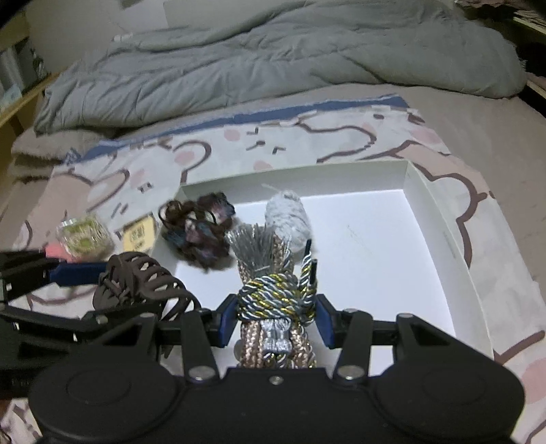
What distance is point (306, 303) from the camera at? Report lengths in inches. It's roughly 4.9 inches from the lens.
Find out if point (99, 197) is farther than 30 inches from the camera
True or false? False
Point (173, 118) or point (133, 184): which one is nearer the camera? The nearer one is point (133, 184).
Is point (403, 115) at a shallower depth than point (318, 193)? True or false? False
Could you estimate how far point (305, 112) is from the camera? Report lengths in inches. It's 19.5 inches away.
